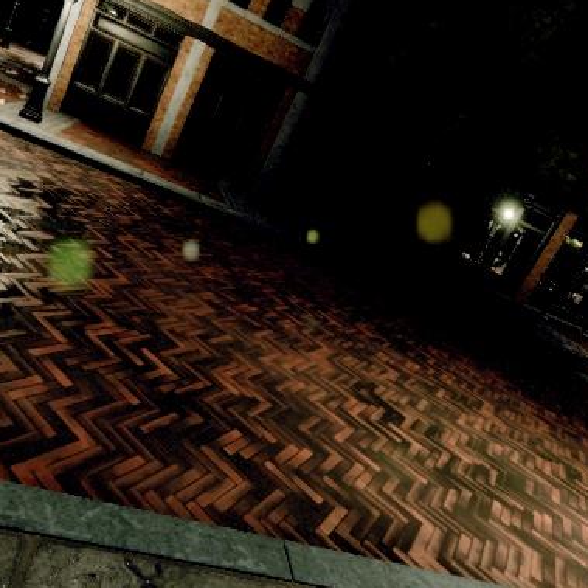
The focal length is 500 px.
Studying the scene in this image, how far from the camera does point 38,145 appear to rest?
8.45 m

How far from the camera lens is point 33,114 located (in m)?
9.28

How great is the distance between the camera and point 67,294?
4.31 meters

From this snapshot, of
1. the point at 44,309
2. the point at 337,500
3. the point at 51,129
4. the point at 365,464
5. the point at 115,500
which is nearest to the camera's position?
the point at 115,500

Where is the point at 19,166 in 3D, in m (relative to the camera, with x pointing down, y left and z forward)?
(-1.88, 4.05, 6.89)

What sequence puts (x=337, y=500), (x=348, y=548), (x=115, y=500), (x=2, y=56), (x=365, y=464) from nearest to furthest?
(x=115, y=500) < (x=348, y=548) < (x=337, y=500) < (x=365, y=464) < (x=2, y=56)

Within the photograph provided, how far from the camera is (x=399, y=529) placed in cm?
365

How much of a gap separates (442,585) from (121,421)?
7.00 ft

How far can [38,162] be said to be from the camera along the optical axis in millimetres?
7522

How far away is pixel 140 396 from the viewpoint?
3.54 metres

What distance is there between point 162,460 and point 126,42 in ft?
38.5

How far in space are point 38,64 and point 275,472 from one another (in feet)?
77.1

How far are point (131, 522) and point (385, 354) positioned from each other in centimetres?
490

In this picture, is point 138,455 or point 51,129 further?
point 51,129

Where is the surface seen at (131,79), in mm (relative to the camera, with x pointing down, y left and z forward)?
(-5554, 4224, 12055)

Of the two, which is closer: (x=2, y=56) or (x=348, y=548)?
(x=348, y=548)

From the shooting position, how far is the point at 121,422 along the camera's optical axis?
10.6 feet

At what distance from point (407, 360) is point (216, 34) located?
367 inches

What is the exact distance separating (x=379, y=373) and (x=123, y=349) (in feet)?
10.7

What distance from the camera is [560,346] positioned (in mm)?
13398

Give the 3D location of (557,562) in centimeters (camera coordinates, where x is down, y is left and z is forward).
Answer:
(205, -203, 426)

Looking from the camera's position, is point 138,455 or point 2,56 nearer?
point 138,455

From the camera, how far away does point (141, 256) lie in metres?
5.95
